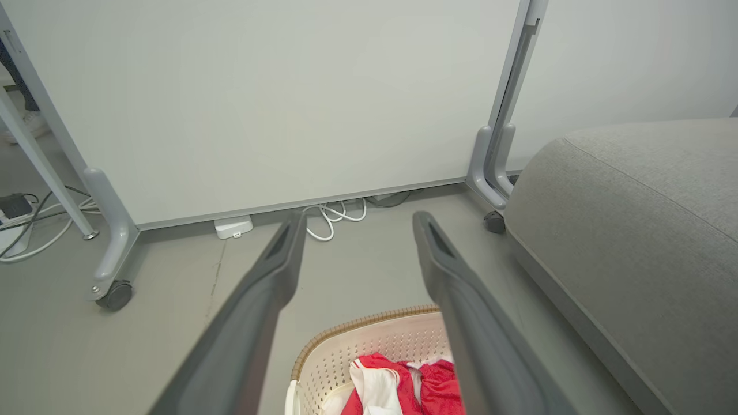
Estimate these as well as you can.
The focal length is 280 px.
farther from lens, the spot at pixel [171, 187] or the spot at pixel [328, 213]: spot at pixel [328, 213]
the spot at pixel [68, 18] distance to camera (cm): 43.0
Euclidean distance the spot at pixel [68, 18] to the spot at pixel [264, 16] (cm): 32.0
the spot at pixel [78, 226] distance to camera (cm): 72.9
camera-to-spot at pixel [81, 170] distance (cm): 57.1
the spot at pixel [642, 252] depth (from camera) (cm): 36.3
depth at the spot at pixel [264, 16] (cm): 50.9
